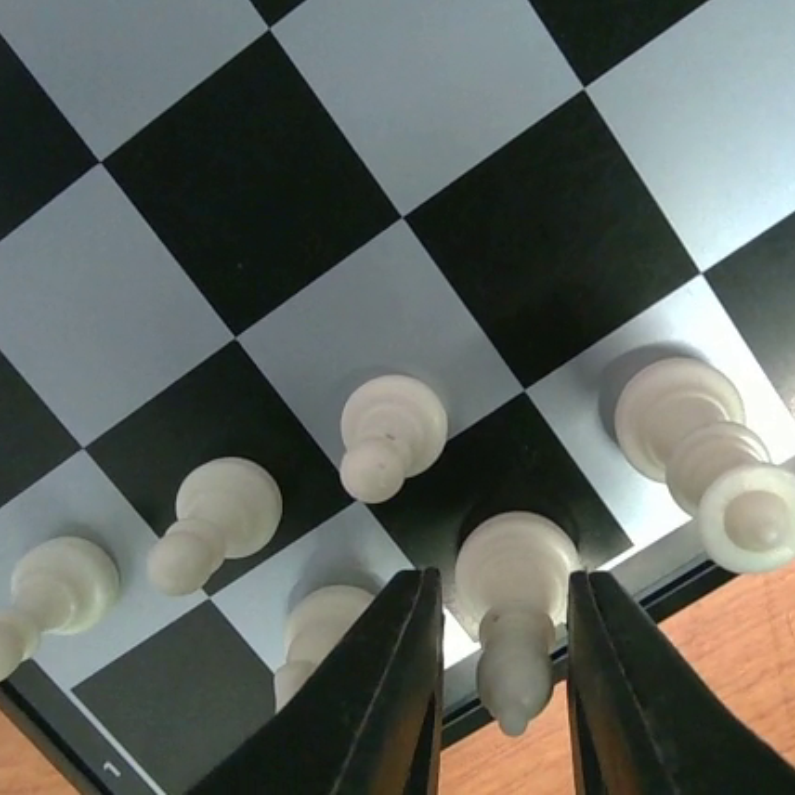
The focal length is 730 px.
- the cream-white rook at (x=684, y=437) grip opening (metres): 0.012
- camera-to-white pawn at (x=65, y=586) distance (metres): 0.111
